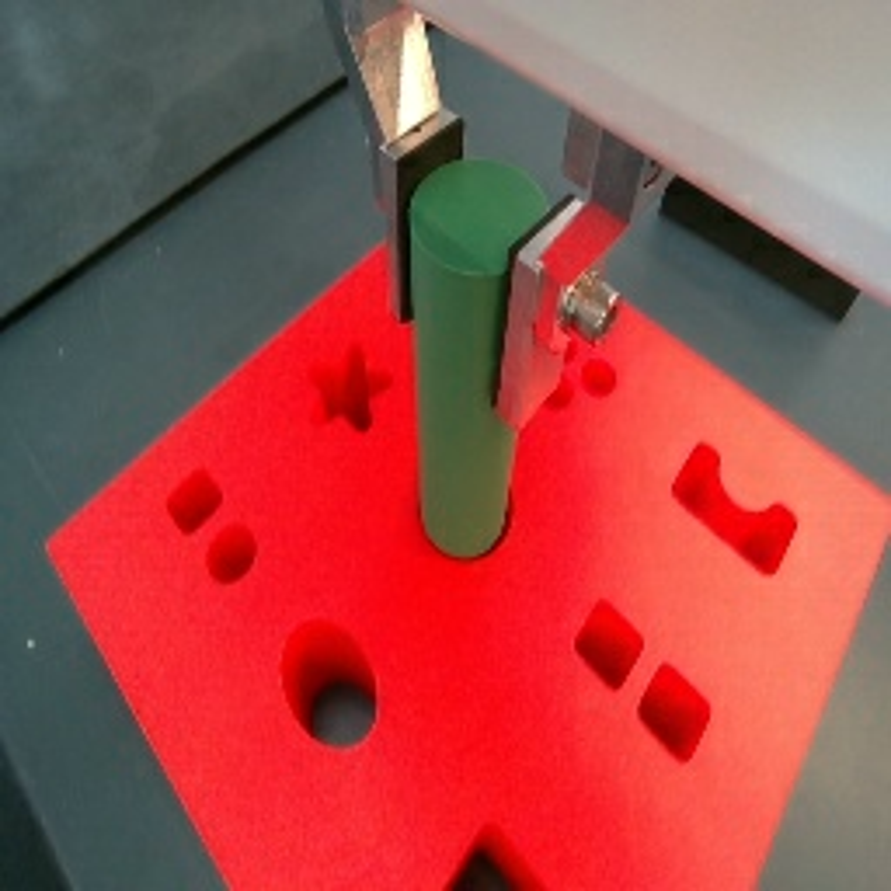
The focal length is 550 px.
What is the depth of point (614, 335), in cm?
24.5
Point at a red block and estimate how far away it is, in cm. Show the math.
Position in the image: (631, 687)
Opposite edges: (72, 522), (828, 682)
Apparent size = √((828 - 72)² + (682 - 522)²) = 773 px
True size ≈ 27.0 cm
Depth = focal length × true size / apparent size = 550 × 27.0 / 773 = 19.2 cm
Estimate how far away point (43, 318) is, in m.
0.324
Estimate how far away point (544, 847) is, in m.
0.156
